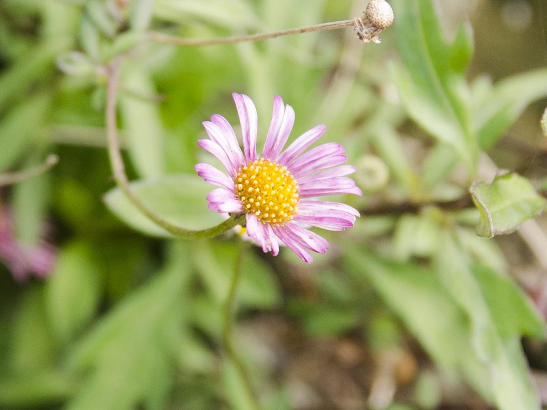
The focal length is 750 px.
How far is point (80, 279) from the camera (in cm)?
13.2
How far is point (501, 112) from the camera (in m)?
0.12
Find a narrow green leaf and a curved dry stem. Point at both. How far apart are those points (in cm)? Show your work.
Narrow green leaf: at (166, 203), depth ≈ 9.8 cm
Curved dry stem: at (245, 38), depth ≈ 8.4 cm
Gap in the image plane ≈ 2.2 cm
Depth gap = 9.8 − 8.4 = 1.4 cm
Total distance = √(gap in the image plane² + depth gap²) = √(2.2² + 1.4²) = 2.6 cm
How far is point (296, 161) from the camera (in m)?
0.08
